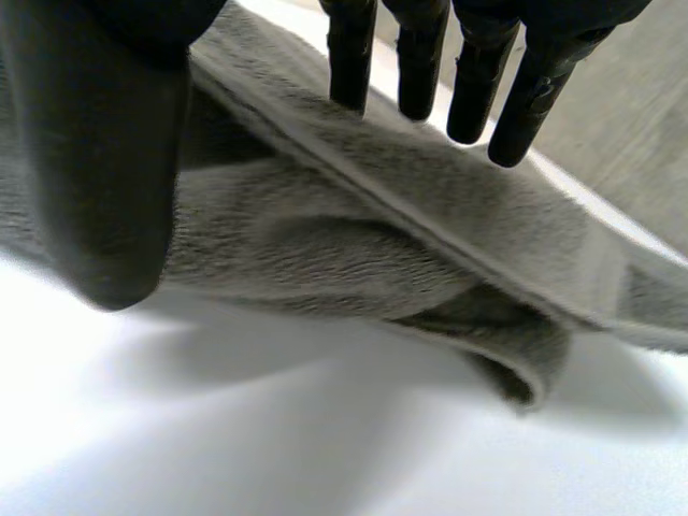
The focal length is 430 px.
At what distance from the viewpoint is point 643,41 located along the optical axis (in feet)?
1.652

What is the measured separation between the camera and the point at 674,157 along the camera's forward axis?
49.2 cm

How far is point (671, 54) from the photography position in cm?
48.5

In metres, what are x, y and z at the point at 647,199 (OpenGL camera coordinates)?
(0.378, 0.068, -0.516)

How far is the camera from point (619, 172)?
0.535 m

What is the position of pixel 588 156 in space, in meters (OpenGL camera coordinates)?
(0.332, 0.131, -0.562)

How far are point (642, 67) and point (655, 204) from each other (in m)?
0.167

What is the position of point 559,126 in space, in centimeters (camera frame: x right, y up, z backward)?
(30.5, 17.8, -58.5)

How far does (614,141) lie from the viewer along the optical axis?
0.537 meters

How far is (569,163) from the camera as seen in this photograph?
0.581m

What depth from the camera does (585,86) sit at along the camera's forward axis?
0.556 metres

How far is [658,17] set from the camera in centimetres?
49.1

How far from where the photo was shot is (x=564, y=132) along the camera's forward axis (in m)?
0.581

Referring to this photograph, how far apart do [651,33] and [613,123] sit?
0.339 ft
